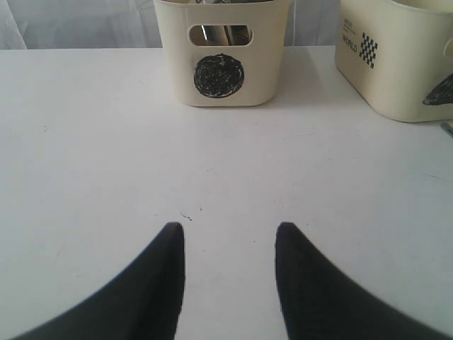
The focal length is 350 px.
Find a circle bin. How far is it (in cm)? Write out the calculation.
Pixel: (230, 74)
Endpoints: (163, 53), (282, 53)
Apparent size = 282 - 163 = 119 px
Actual size ≈ 15.6 cm
Distance = focal length * actual size / apparent size = 350 * 15.6 / 119 = 45.9 cm
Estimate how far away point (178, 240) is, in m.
0.10
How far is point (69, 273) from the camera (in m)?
0.28
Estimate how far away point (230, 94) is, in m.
0.48
